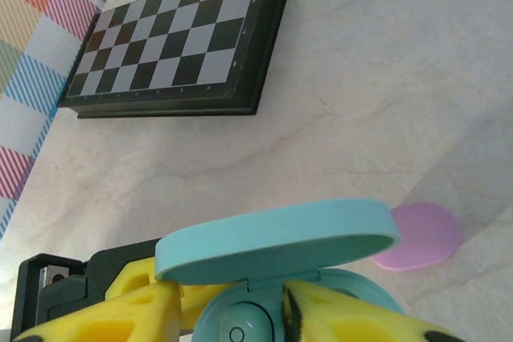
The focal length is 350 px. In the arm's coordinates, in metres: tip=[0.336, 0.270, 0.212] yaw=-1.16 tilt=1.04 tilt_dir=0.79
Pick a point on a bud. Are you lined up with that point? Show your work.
Bud: pixel (243, 338)
Going straight down, the gripper lands at: (239, 299)
Offset right in the image ~ 0.002 m
Offset up in the image ~ -0.010 m
Image right, in the arm's axes = (cos(yaw), sin(yaw)) = (cos(-1.16), sin(-1.16)) = (0.399, -0.917)
Image up, in the arm's axes = (-sin(yaw), cos(yaw)) = (0.917, 0.399)
Move = offset right * image right + offset up * image up = 0.002 * (0.399, -0.917) + (-0.010) * (0.917, 0.399) = (-0.008, -0.006) m
Goal = tip + move = (0.336, 0.270) + (-0.008, -0.006) = (0.328, 0.264) m
Distance to move = sqrt((-0.008)**2 + (-0.006)**2) = 0.010 m
Lined up (within 0.02 m)? 0.010 < 0.02, so yes
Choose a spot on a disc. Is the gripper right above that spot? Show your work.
Disc: pixel (420, 235)
Going straight down, the gripper lands at: (239, 299)
Offset right in the image ~ 0.040 m
Offset up in the image ~ 0.051 m
Image right, in the arm's axes = (cos(yaw), sin(yaw)) = (cos(-1.16), sin(-1.16)) = (0.399, -0.917)
Image up, in the arm's axes = (-sin(yaw), cos(yaw)) = (0.917, 0.399)
Move = offset right * image right + offset up * image up = 0.040 * (0.399, -0.917) + 0.051 * (0.917, 0.399) = (0.063, -0.016) m
Goal = tip + move = (0.336, 0.270) + (0.063, -0.016) = (0.399, 0.254) m
Distance to move = sqrt(0.063**2 + (-0.016)**2) = 0.065 m
Lined up (within 0.02 m)? 0.065 >= 0.02, so no
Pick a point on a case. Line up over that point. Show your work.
Case: pixel (349, 283)
Going straight down, the gripper lands at: (239, 299)
Offset right in the image ~ 0.028 m
Offset up in the image ~ 0.003 m
Image right, in the arm's axes = (cos(yaw), sin(yaw)) = (cos(-1.16), sin(-1.16)) = (0.399, -0.917)
Image up, in the arm's axes = (-sin(yaw), cos(yaw)) = (0.917, 0.399)
Move = offset right * image right + offset up * image up = 0.028 * (0.399, -0.917) + 0.003 * (0.917, 0.399) = (0.014, -0.024) m
Goal = tip + move = (0.336, 0.270) + (0.014, -0.024) = (0.350, 0.246) m
Distance to move = sqrt(0.014**2 + (-0.024)**2) = 0.028 m
Lined up before moving (within 0.02 m)? 0.028 >= 0.02, so no
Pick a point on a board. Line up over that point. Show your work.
Board: pixel (181, 42)
Going straight down, the gripper lands at: (239, 299)
Offset right in the image ~ -0.158 m
Offset up in the image ~ 0.318 m
Image right, in the arm's axes = (cos(yaw), sin(yaw)) = (cos(-1.16), sin(-1.16)) = (0.399, -0.917)
Image up, in the arm's axes = (-sin(yaw), cos(yaw)) = (0.917, 0.399)
Move = offset right * image right + offset up * image up = -0.158 * (0.399, -0.917) + 0.318 * (0.917, 0.399) = (0.229, 0.272) m
Goal = tip + move = (0.336, 0.270) + (0.229, 0.272) = (0.565, 0.542) m
Distance to move = sqrt(0.229**2 + 0.272**2) = 0.356 m
Lined up before moving (within 0.02 m)? 0.356 >= 0.02, so no
